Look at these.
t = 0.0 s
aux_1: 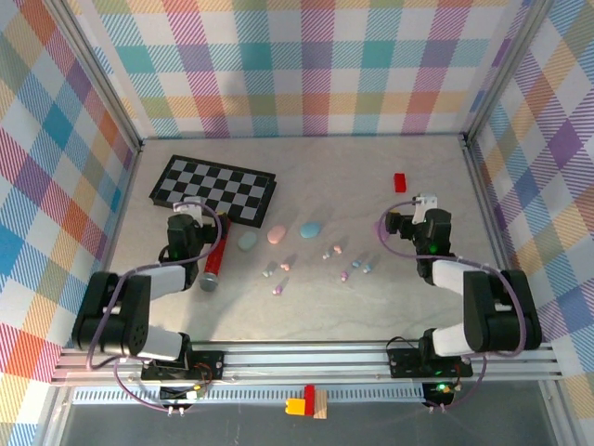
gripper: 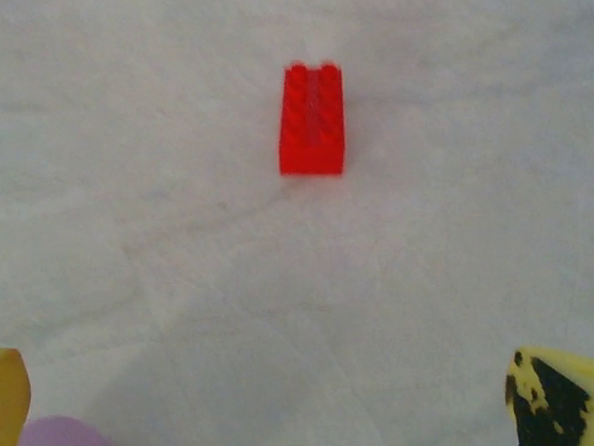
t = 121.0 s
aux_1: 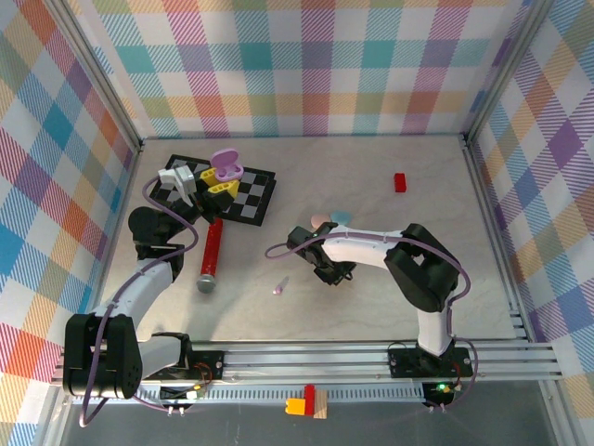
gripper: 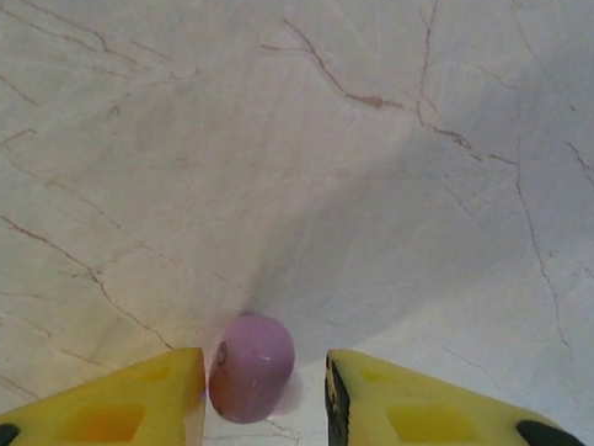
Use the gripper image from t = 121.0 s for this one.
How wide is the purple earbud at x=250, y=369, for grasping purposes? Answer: 16 mm.
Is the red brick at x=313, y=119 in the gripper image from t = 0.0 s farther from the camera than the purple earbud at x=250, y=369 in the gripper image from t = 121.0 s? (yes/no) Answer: Yes.
